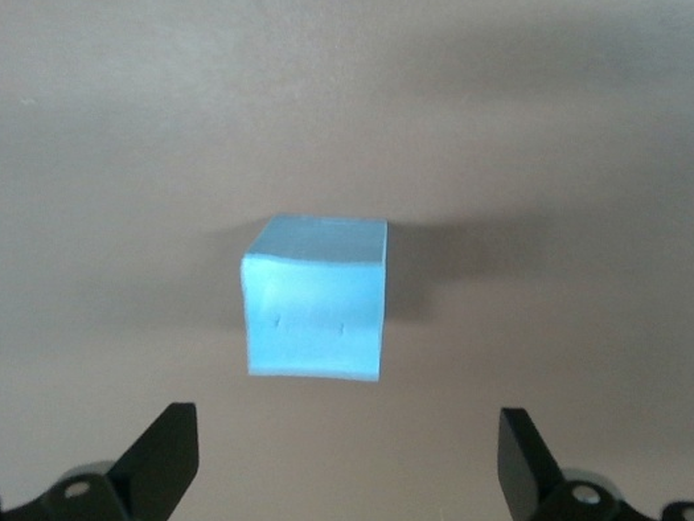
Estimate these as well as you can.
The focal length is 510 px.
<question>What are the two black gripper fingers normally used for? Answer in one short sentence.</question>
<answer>They are used to grasp and hold objects.</answer>
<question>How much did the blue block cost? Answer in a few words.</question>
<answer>Can't tell from the photo.</answer>
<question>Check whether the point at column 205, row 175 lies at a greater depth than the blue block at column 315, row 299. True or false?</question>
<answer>true</answer>
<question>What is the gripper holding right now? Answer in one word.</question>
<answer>Nothing</answer>
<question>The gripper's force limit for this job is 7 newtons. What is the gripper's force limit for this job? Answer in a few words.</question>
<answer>7 newtons</answer>
